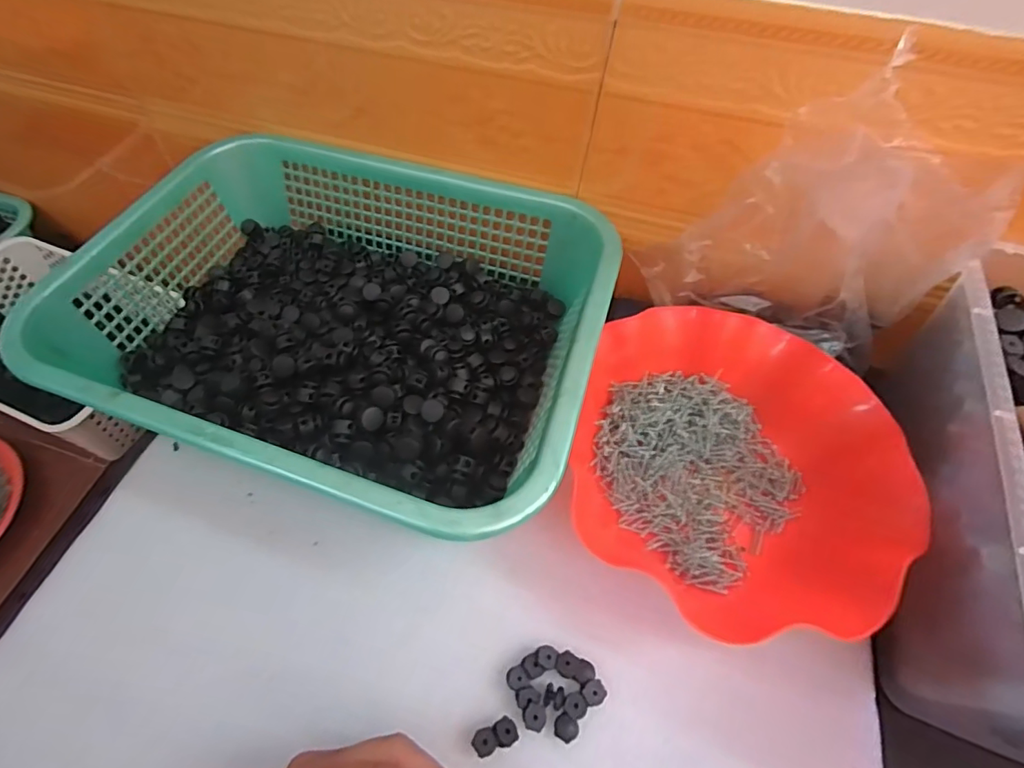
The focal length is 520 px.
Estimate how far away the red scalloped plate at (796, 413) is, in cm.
35.6
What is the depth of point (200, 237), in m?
0.364
